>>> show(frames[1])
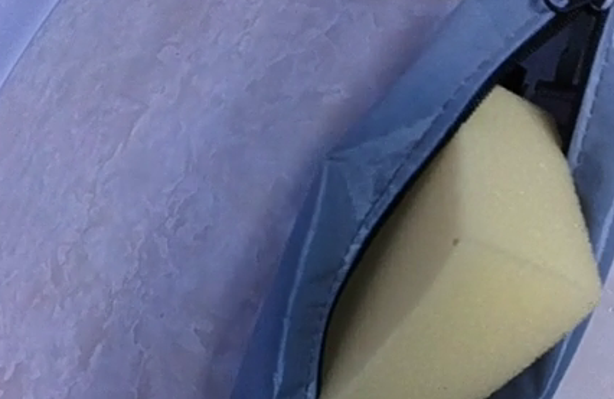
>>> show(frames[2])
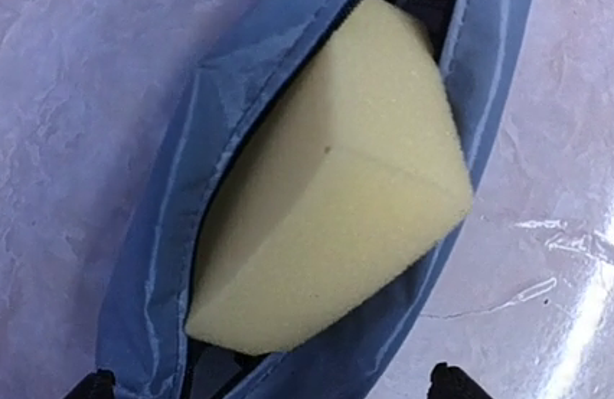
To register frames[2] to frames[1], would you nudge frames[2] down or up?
Down.
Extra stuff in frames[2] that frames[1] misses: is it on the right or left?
Right.
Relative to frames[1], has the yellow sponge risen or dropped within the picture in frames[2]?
Risen.
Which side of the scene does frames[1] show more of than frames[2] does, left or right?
Left.
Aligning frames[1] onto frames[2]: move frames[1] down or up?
Up.
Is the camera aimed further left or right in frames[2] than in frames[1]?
Right.
